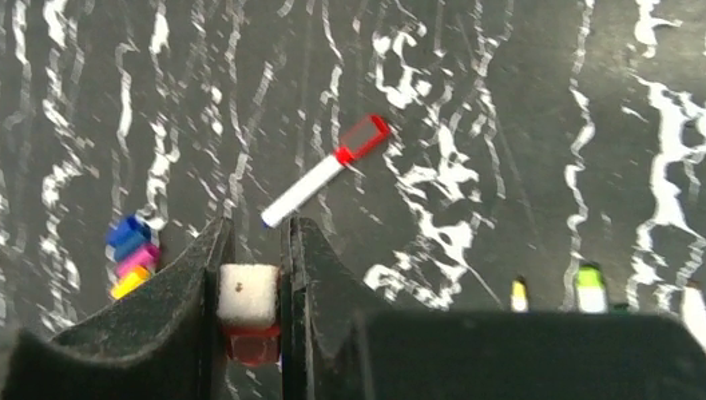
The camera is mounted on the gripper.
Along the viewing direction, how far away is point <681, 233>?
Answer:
27.1 cm.
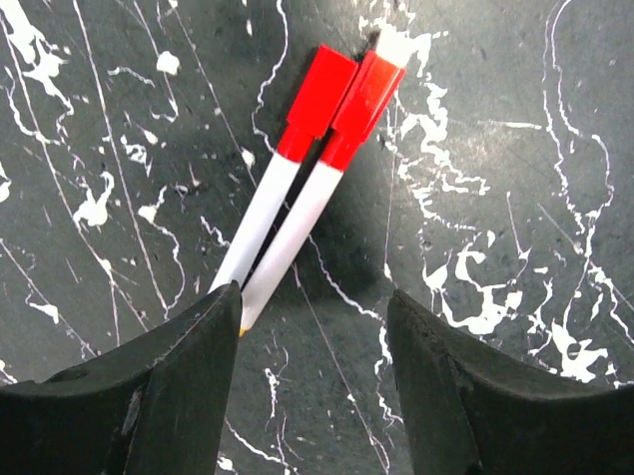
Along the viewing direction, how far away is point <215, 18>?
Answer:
12.3 cm.
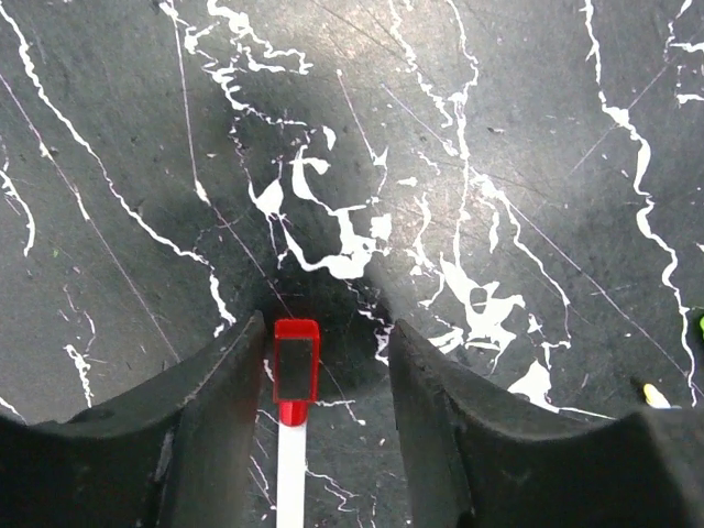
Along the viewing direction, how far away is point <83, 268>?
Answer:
13.5 cm.
